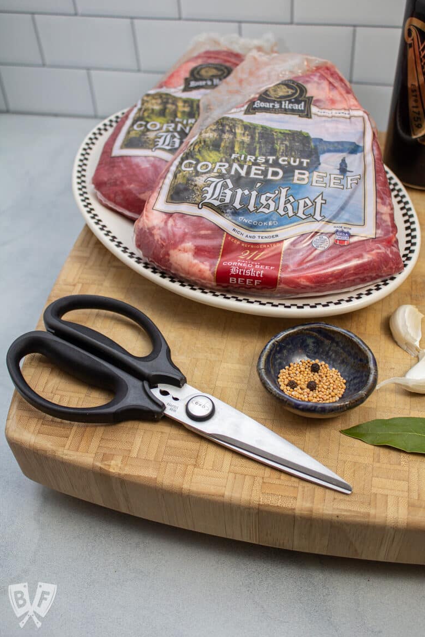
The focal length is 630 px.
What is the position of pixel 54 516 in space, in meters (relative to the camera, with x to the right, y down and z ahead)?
(-0.17, 0.21, 0.67)

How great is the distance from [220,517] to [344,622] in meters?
0.15

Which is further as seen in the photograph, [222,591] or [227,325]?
[227,325]

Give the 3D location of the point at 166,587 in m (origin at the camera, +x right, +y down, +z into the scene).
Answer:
(-0.04, 0.26, 0.61)

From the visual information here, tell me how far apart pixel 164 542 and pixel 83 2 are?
932mm

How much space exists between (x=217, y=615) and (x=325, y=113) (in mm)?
621

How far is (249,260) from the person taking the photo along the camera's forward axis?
696 millimetres

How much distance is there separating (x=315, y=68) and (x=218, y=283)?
0.41 metres

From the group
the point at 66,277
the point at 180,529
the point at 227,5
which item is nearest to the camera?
the point at 180,529

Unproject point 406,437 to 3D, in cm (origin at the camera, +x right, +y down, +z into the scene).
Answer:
(18, 11, 59)

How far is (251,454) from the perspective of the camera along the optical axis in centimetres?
58

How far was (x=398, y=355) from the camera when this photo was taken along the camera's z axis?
2.24 feet

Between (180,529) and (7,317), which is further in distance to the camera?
(7,317)

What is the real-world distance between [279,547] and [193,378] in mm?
188

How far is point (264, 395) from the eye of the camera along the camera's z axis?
2.12 ft

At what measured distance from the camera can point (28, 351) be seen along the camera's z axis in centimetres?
65

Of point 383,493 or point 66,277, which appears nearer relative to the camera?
point 383,493

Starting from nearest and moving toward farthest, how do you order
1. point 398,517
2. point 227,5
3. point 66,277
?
1. point 398,517
2. point 66,277
3. point 227,5

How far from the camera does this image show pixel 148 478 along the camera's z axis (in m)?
0.58

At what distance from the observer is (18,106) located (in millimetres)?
1312

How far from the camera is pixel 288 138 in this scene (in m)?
0.80

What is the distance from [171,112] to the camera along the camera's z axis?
0.91 metres

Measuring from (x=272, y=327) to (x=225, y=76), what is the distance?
459 millimetres
